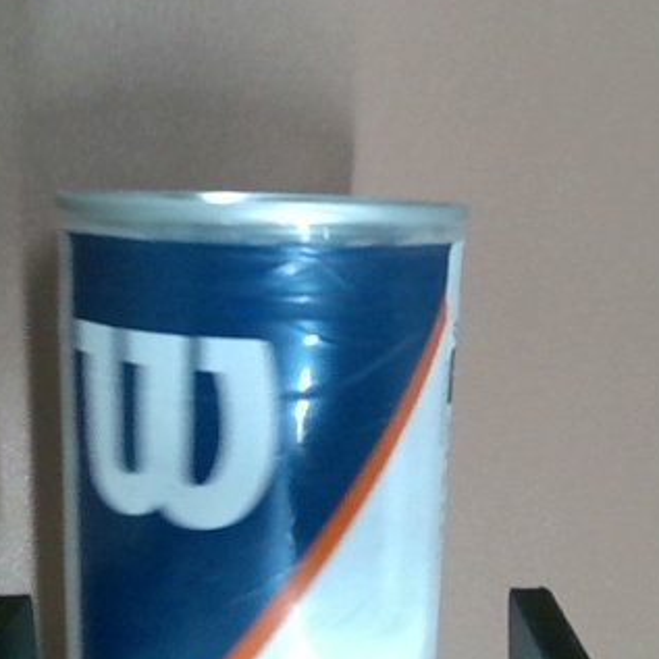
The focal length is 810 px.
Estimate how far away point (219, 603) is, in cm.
11.6
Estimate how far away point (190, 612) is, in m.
0.117
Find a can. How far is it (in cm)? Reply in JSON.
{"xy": [262, 520], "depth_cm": 11.5}
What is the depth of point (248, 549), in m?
0.115
